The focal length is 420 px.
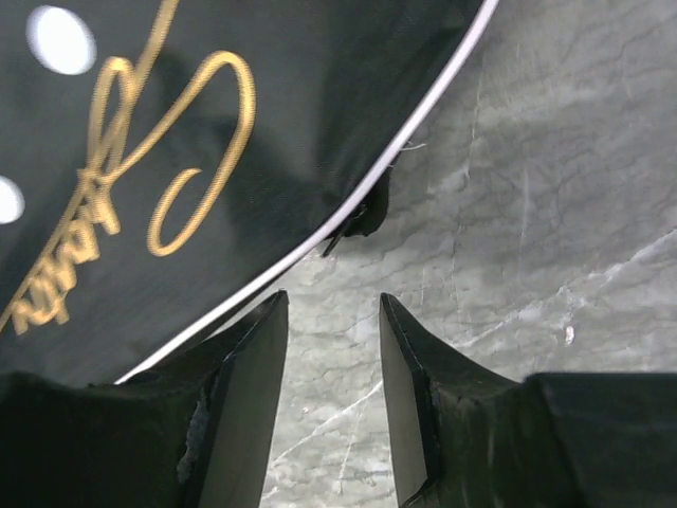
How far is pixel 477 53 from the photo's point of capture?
0.138 m

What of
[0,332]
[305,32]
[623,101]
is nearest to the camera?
[305,32]

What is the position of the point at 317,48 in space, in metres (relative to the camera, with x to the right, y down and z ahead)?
(-0.008, -0.058, 0.118)

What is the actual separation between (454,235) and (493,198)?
20 mm

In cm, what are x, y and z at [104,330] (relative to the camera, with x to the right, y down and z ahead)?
(-9.5, 3.1, 16.2)

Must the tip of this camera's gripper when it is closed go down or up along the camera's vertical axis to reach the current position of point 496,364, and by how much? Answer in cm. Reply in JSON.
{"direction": "down", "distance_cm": 3.2}

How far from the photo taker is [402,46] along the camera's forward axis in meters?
0.117

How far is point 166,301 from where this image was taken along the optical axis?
0.152 metres

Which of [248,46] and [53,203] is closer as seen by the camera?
[248,46]

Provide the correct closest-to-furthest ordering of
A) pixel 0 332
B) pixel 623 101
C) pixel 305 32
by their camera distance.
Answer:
pixel 305 32 → pixel 623 101 → pixel 0 332

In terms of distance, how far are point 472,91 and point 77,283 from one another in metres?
0.162

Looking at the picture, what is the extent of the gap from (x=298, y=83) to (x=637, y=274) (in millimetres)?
145

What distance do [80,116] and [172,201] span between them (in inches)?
1.63

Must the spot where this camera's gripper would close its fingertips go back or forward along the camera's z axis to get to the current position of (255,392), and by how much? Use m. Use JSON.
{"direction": "back", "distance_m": 0.050}

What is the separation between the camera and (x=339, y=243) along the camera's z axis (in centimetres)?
17.3

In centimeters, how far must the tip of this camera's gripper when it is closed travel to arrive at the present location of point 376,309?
3.8

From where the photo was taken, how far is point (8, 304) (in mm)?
165

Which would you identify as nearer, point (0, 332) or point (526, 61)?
point (526, 61)

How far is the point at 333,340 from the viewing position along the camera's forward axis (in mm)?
192

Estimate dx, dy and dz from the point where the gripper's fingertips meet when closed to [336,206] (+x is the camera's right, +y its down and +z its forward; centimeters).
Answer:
(0.2, -3.3, -1.8)

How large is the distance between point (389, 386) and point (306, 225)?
5.6 cm

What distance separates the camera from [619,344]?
173mm

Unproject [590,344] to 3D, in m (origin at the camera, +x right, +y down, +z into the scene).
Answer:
(0.104, 0.039, 0.175)

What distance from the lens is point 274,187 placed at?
133mm

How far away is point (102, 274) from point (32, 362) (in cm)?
5.7

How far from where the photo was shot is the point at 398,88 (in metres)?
0.120
